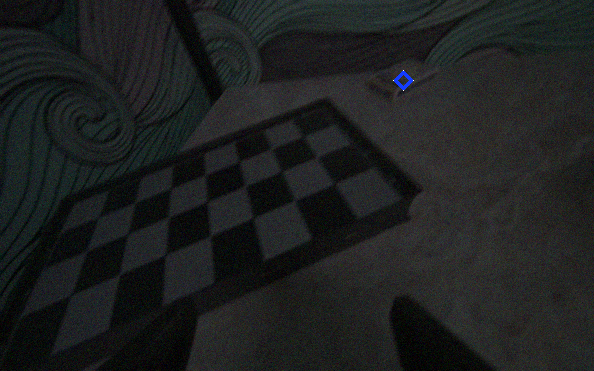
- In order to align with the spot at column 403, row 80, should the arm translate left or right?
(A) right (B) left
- (A)
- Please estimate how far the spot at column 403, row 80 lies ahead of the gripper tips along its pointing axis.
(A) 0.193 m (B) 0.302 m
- (B)
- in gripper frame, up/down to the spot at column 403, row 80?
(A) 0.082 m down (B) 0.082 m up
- (B)
